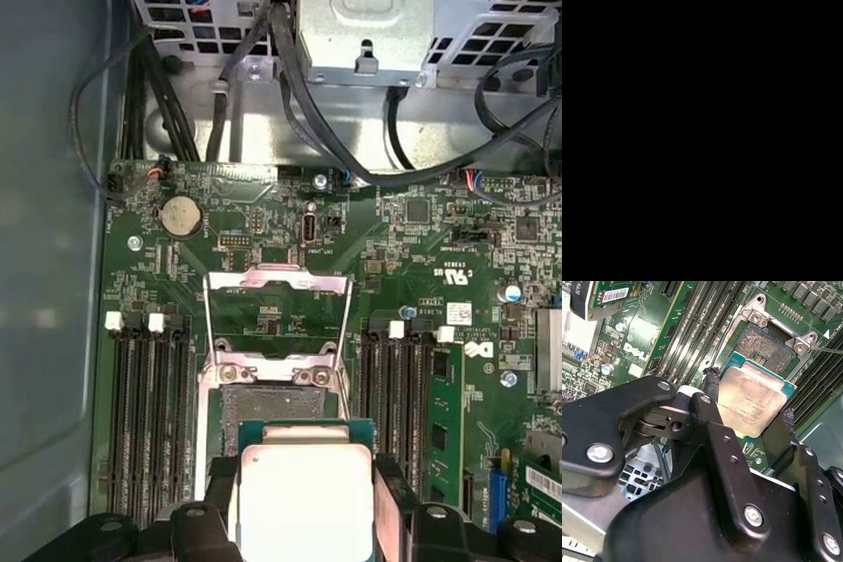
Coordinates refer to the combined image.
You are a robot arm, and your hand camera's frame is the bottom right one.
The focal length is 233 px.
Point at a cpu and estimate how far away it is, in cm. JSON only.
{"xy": [753, 401], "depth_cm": 14.3}
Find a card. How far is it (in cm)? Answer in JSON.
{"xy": [603, 303], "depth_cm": 14.1}
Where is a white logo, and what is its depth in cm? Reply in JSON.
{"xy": [634, 349], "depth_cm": 21.6}
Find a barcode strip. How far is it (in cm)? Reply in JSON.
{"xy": [617, 293], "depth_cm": 15.1}
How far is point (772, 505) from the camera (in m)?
0.08
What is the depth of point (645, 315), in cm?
19.9
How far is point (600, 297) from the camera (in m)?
0.13
